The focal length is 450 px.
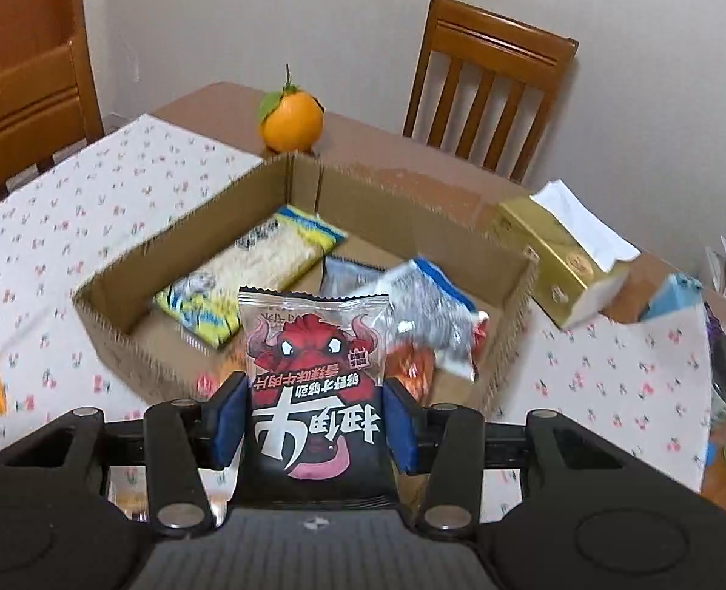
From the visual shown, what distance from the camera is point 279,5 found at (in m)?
1.183

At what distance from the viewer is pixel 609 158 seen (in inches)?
41.80

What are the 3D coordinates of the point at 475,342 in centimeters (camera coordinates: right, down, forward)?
(8.8, 3.7, 34.3)

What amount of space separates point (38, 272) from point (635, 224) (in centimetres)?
137.0

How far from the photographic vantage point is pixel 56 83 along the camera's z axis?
1.522 feet

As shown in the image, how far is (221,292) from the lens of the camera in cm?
33.0

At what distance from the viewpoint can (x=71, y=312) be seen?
0.329m

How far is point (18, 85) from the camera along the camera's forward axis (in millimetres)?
421

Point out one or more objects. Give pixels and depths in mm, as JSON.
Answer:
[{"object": "red-and-black bull-printed packet", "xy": [313, 385], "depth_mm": 132}]

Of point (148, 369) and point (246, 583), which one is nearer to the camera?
point (246, 583)

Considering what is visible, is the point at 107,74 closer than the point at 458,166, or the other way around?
the point at 458,166

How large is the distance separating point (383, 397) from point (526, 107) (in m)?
1.122

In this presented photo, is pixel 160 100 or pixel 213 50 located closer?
pixel 213 50

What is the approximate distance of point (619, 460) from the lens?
71 millimetres

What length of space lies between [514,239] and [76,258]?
43.2cm

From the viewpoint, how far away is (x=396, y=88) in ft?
4.022

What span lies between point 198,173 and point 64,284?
0.678 feet

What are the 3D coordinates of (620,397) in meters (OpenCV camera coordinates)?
(0.244, 0.096, 0.369)
